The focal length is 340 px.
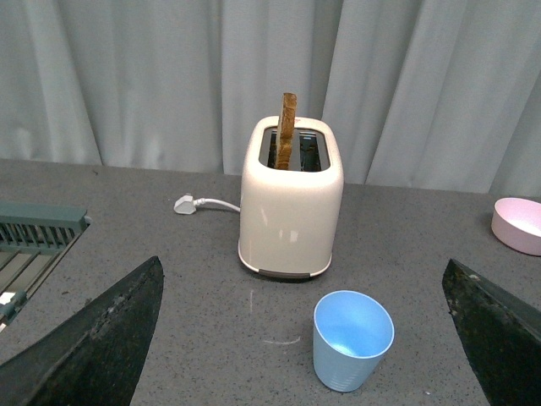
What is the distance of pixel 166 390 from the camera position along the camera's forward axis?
34.3 centimetres

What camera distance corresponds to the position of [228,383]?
352mm

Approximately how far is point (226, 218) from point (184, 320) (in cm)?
21.8

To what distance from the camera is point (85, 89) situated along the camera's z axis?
0.661 metres

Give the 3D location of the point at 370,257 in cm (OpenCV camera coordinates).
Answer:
(15.9, 7.8, 53.1)

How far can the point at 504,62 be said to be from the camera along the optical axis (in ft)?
1.874

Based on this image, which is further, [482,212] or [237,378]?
[482,212]

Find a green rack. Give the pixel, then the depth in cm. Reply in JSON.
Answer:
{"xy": [34, 241], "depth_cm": 58.8}

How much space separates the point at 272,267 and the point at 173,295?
5.33 inches

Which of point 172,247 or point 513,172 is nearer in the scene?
point 172,247

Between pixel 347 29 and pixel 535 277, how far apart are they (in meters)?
0.489

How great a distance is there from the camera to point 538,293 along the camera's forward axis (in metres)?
0.484

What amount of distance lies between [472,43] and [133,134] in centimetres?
65.5

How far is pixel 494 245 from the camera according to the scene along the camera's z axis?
22.50 inches

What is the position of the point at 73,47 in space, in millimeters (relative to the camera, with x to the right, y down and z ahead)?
(-361, -295, 615)

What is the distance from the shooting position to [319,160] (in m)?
0.442

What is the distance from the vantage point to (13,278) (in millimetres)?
500

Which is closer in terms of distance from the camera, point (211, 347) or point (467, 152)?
point (211, 347)
